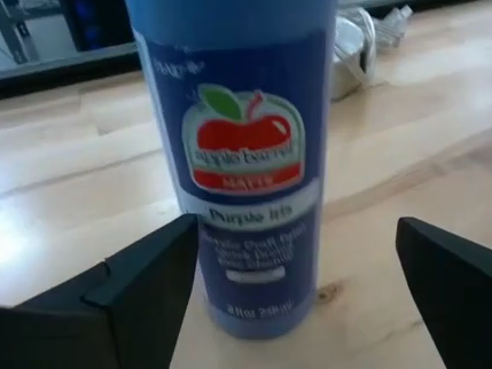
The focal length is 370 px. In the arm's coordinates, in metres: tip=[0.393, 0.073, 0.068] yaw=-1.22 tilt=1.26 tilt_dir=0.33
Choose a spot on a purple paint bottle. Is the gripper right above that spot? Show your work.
Purple paint bottle: at (244, 128)
Going straight down, the gripper lands at: (291, 275)
Offset right in the image ~ -0.016 m
Offset up in the image ~ 0.002 m
Image right, in the arm's axes = (cos(yaw), sin(yaw)) = (cos(-1.22), sin(-1.22)) = (0.344, -0.939)
Image up, in the arm's axes = (-sin(yaw), cos(yaw)) = (0.939, 0.344)
Move = offset right * image right + offset up * image up = -0.016 * (0.344, -0.939) + 0.002 * (0.939, 0.344) = (-0.004, 0.016) m
New position = tip + move = (0.393, 0.073) + (-0.004, 0.016) = (0.389, 0.089) m
Length of the move = sqrt((-0.004)**2 + 0.016**2) = 0.016 m
Lined up (within 0.02 m)? 0.016 < 0.02, so yes
